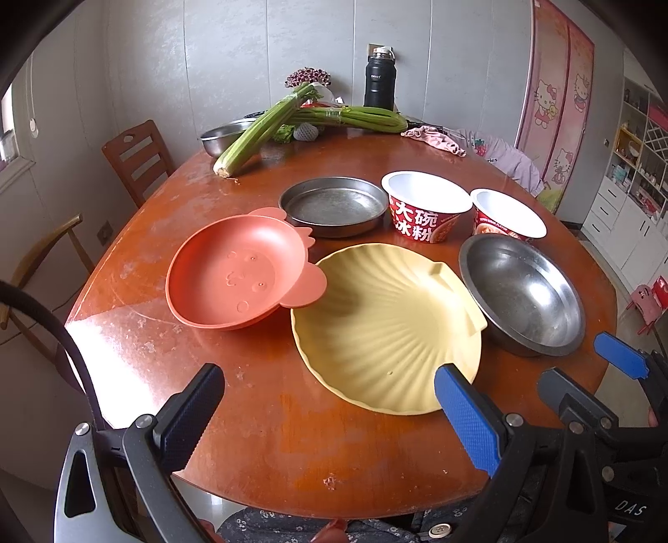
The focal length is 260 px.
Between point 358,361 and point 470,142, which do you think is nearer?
point 358,361

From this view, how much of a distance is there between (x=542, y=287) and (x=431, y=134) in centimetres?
58.0

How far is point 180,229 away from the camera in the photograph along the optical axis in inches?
12.16

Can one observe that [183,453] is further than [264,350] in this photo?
No

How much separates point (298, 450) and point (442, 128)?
96.3 centimetres

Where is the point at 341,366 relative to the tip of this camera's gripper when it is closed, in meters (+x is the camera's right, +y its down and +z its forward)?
(0.007, 0.016, 0.040)

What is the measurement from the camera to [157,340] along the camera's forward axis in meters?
0.190

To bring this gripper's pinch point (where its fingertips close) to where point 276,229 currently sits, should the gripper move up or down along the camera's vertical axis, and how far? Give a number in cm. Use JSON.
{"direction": "up", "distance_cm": 9.9}

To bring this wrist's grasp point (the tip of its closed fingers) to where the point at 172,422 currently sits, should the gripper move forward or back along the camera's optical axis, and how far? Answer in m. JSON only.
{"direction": "back", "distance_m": 0.066}

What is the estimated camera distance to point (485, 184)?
433 millimetres

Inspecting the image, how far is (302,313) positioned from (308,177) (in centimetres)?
30.3

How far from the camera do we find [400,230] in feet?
0.937

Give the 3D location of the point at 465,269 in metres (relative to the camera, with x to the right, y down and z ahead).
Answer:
(0.107, -0.018, 0.185)

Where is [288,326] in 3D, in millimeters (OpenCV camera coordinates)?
(-34, 28, 203)

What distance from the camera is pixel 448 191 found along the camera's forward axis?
11.28 inches

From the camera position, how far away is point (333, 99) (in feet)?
2.154

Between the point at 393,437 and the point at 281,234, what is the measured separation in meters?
0.209

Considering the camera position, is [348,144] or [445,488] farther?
[348,144]

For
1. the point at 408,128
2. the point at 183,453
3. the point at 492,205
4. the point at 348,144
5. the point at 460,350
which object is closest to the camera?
the point at 183,453

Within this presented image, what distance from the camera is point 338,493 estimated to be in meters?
0.119

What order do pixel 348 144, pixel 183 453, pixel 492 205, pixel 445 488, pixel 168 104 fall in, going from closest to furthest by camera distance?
pixel 183 453
pixel 445 488
pixel 492 205
pixel 348 144
pixel 168 104

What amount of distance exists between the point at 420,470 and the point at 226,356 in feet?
0.530

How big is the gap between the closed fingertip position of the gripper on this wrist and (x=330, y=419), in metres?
0.053

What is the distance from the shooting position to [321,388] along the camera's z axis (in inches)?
6.61

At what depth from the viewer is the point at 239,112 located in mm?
955

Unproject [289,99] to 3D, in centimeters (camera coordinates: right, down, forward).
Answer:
(-10.1, -45.8, 48.0)

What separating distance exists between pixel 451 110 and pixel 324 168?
47.32 inches
